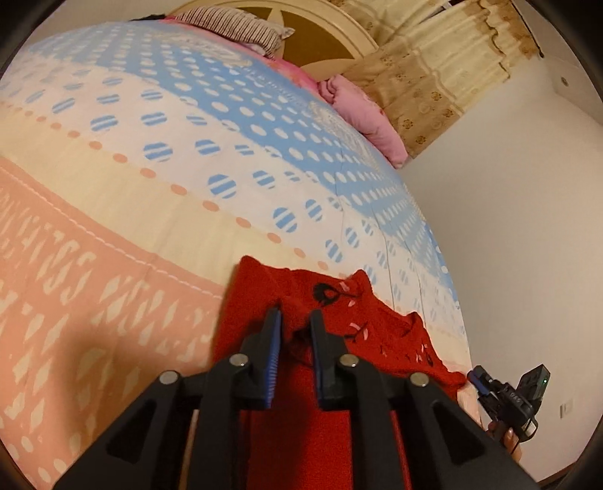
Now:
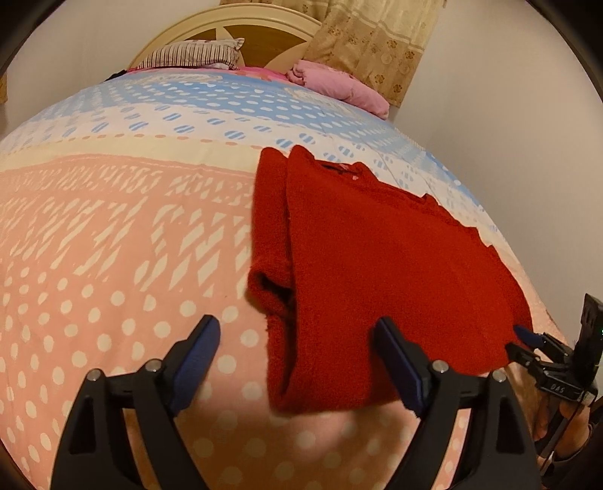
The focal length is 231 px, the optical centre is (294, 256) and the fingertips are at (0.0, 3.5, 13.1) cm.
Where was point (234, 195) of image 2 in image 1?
[187, 337]
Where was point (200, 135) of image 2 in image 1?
[174, 174]
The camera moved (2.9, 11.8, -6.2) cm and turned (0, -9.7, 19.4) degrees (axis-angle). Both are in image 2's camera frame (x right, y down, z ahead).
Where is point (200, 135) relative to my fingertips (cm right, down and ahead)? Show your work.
In image 1: (174, 174)
Lens distortion: too large to triangulate
Depth by eye: about 24.9 cm
Right of the camera: about -12.1 cm
Down from the camera: about -15.6 cm
From the fingertips = (right, down, depth) - fingertips = (-12.1, -15.6, 24.9) - (0.0, 3.5, 13.1) = (-12.1, -19.1, 11.8) cm
Would the fingertips close on that exact spot? no
